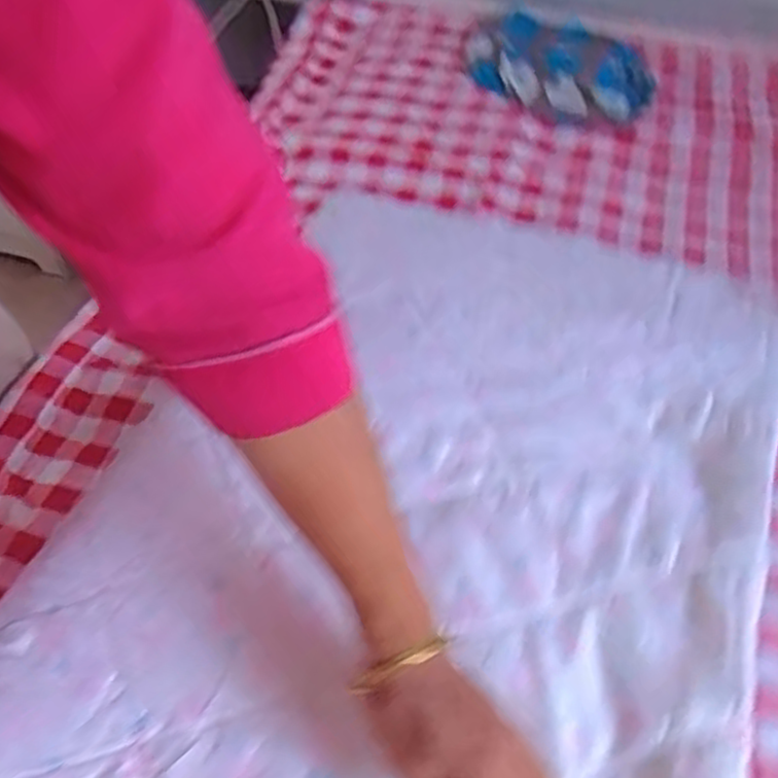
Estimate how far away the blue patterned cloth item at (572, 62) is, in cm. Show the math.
Endpoints: (471, 33), (650, 104)
Physical size ≈ 26.6 cm
Size in pixels = √((650 - 471)² + (104 - 33)²) = 193 px
Focal length ≈ 760 px
Depth = focal length × physical size / size in pixels = 760 × 26.6 / 193 = 104.7 cm
